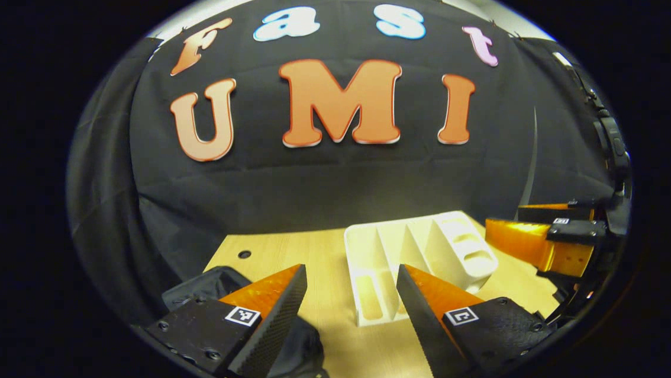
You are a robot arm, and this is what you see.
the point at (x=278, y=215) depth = 734 mm.
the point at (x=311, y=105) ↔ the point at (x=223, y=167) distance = 410 mm.
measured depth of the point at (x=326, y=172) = 665 mm.
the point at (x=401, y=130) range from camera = 580 mm.
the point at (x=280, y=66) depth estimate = 474 mm.
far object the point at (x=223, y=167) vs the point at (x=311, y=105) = The point at (x=223, y=167).
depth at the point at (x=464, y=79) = 438 mm.
